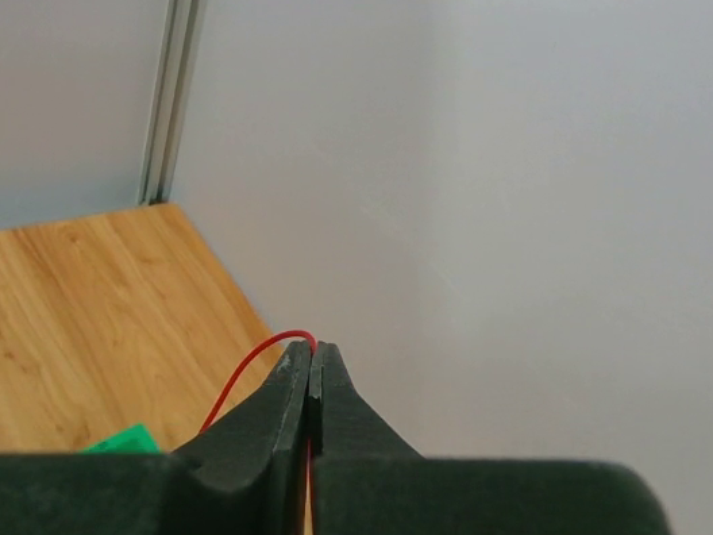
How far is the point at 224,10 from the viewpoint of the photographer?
0.63 m

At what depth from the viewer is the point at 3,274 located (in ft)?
2.00

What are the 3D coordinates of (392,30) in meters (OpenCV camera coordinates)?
(0.029, -0.192, 0.474)

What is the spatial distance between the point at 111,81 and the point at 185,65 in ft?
0.29

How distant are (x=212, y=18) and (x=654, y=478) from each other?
2.007ft

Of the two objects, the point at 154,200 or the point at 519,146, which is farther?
the point at 154,200

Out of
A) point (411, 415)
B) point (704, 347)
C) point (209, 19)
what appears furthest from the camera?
point (209, 19)

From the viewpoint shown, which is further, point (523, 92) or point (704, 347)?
point (523, 92)

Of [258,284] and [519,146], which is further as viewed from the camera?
[258,284]

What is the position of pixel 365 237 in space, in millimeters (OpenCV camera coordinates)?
(8, -28, 545)

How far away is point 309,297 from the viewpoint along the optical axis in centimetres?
62.7

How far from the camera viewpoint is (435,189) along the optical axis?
47.6cm

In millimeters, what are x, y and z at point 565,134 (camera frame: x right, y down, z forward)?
(138, -88, 392)

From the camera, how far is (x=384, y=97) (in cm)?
49.5

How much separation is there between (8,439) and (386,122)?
427 millimetres

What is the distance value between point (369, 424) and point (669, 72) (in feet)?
1.11

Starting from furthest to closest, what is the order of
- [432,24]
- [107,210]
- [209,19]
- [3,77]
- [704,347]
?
[107,210]
[209,19]
[3,77]
[432,24]
[704,347]

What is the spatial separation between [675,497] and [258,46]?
21.21 inches

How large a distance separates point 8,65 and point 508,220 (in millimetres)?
524

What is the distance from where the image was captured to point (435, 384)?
1.704 feet

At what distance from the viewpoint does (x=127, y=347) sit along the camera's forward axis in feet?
1.97

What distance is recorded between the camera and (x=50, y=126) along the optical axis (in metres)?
0.66

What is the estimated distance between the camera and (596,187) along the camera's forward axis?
1.261 feet
